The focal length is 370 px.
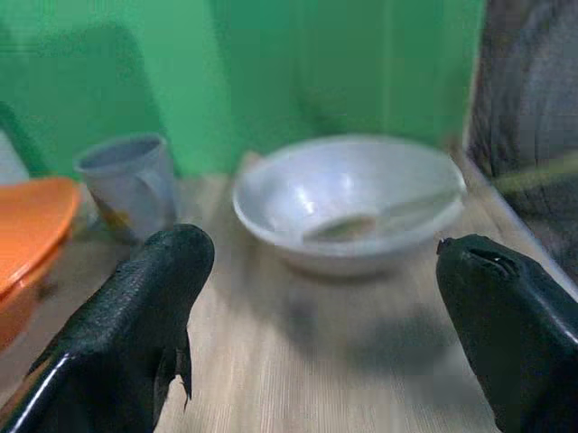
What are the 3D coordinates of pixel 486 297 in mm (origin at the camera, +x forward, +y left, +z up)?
(78, -41, -17)

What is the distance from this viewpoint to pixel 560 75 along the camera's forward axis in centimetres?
40.2

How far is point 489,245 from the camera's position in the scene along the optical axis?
0.275ft

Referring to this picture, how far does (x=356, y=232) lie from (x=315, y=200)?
0.049 meters

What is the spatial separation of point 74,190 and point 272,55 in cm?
21.8

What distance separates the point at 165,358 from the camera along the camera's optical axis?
0.245ft

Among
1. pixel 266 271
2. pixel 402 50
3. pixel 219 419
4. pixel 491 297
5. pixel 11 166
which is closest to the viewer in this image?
pixel 491 297

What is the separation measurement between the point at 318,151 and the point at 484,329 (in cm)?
26.6

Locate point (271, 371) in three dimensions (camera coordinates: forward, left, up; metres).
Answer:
(0.210, 0.012, -0.088)

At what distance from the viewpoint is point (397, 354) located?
209 millimetres

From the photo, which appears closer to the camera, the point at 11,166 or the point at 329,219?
the point at 329,219

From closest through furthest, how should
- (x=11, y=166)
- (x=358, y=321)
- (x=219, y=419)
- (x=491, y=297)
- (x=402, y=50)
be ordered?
1. (x=491, y=297)
2. (x=219, y=419)
3. (x=358, y=321)
4. (x=402, y=50)
5. (x=11, y=166)

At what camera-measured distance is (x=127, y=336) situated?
0.197ft

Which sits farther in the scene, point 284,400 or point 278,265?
point 278,265

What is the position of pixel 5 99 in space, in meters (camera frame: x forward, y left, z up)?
(0.404, 0.319, 0.133)

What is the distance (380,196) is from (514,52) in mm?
296

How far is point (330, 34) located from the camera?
1.131ft

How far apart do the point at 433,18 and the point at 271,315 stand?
0.974 ft

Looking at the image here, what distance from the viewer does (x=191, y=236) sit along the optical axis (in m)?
0.086

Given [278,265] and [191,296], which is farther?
[278,265]

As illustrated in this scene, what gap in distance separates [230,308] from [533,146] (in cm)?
41.8

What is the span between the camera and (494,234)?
28.5 centimetres

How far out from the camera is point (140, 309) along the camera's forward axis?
63 millimetres
